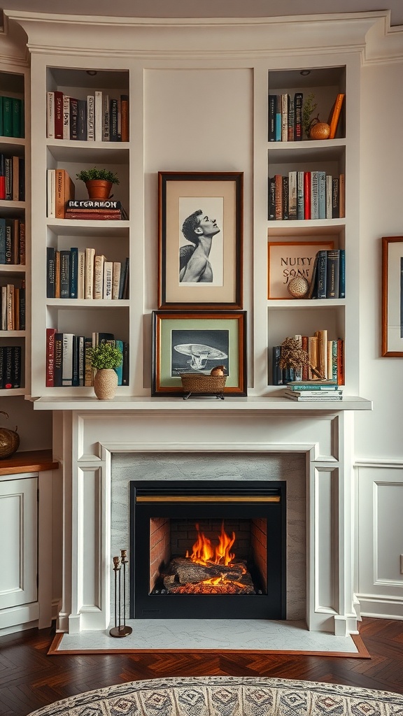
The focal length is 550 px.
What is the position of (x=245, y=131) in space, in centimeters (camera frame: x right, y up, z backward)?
(24, 121, -292)

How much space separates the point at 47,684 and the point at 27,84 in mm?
2962

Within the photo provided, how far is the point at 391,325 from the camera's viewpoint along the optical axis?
3012mm

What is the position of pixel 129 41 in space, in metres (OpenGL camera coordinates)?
(-0.38, 1.65, -2.85)

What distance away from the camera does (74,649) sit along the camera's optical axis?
261cm

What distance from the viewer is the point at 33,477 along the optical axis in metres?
2.89

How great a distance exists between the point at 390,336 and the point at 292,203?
35.8 inches

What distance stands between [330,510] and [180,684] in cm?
108

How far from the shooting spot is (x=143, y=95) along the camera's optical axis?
2912 mm

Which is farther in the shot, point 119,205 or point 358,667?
point 119,205

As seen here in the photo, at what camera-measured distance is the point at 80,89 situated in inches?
123

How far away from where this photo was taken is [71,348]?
2918mm

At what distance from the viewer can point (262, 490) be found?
2865 millimetres

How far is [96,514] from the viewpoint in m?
2.80

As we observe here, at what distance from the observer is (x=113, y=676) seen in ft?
7.82

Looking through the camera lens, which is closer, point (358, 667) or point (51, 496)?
point (358, 667)

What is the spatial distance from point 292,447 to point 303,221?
119cm

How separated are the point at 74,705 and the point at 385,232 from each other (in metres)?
2.70

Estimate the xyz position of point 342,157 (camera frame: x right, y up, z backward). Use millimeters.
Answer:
(759, 1079, -2939)

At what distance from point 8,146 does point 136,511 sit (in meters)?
2.12

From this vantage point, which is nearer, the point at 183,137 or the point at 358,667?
the point at 358,667
